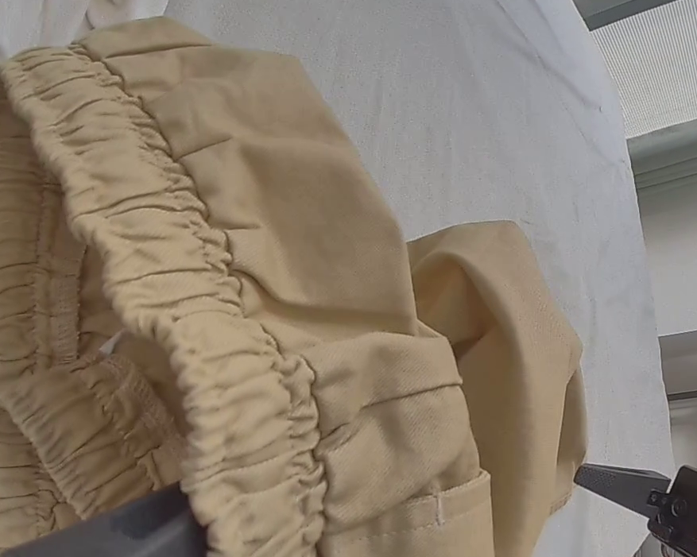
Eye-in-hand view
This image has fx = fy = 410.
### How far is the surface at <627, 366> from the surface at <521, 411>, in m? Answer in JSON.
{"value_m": 0.611}

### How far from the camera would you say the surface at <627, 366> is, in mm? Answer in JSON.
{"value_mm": 577}

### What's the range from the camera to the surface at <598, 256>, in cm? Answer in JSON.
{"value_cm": 56.3}

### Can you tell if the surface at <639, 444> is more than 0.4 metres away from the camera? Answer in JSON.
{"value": true}

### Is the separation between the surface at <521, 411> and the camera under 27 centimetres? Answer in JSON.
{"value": true}

